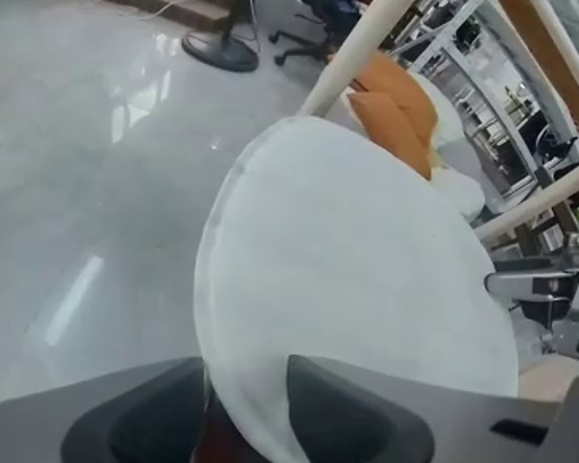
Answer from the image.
The estimated distance from point (251,63) to the cushion at pixel (393,115) is 79.5 cm.
The direct distance between point (102,187) and point (187,142) works out to 30.3 cm.
The photo places the cushion at pixel (393,115) at a depth of 79.0 cm.
The range from the camera to point (302,66) is 147.5 cm.
